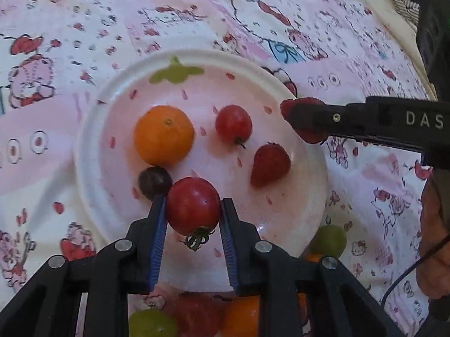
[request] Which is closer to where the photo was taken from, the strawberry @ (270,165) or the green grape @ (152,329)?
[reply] The green grape
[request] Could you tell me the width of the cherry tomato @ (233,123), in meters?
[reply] 0.030 m
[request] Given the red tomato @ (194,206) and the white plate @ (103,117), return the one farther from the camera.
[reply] The white plate
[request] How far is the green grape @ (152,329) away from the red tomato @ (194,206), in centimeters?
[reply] 7.9 cm
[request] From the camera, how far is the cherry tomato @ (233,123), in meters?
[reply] 0.169 m
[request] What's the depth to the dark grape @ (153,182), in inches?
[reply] 5.8 in
